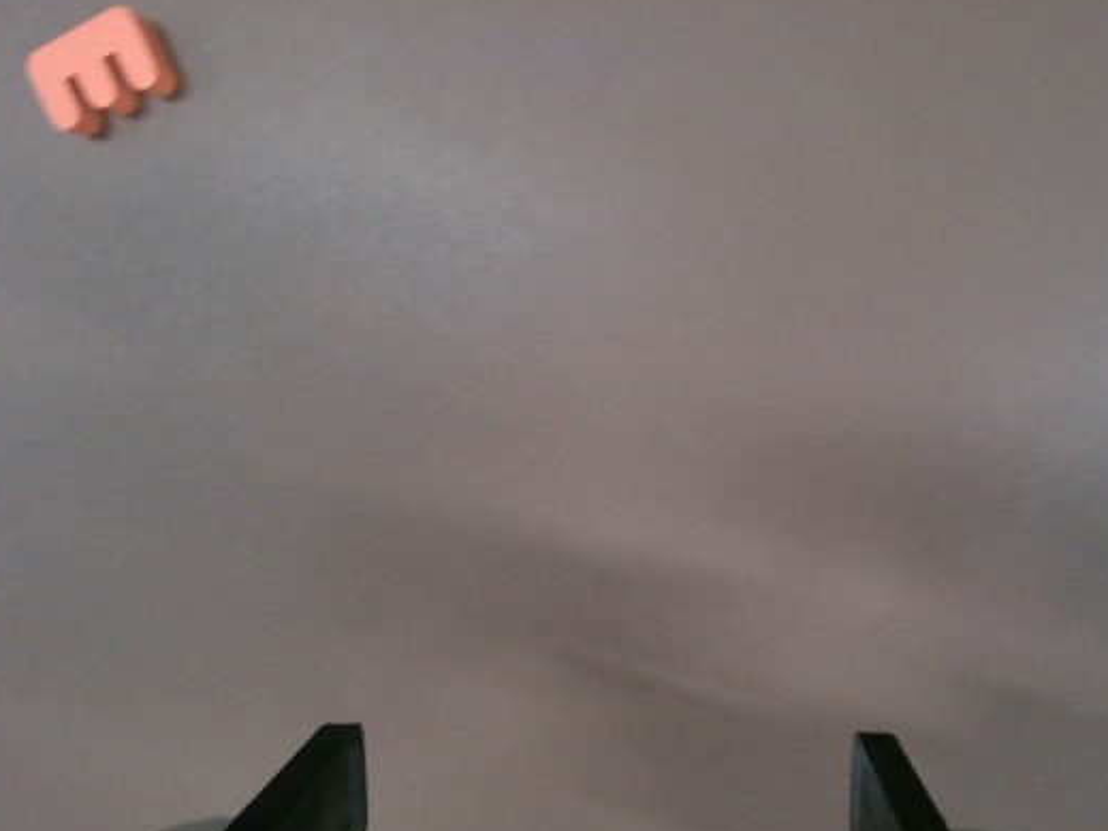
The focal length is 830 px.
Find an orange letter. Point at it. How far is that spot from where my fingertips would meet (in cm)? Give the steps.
Where the fingertips would meet: at (610, 770), depth ≈ 16.4 cm
Orange letter: at (112, 58), depth ≈ 20.7 cm
Forward = object depth − fingertip depth = 20.7 − 16.4 = 4.3 cm
Right of the fingertips ≈ -12.8 cm
Down from the fingertips ≈ -16.3 cm
Straight-line distance = √(forward² + right² + down²) = √(4.3² + (-12.8)² + (-16.3)²) = 21.2 cm
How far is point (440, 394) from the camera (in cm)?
21.4
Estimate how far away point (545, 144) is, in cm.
20.3
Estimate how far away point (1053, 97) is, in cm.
19.0
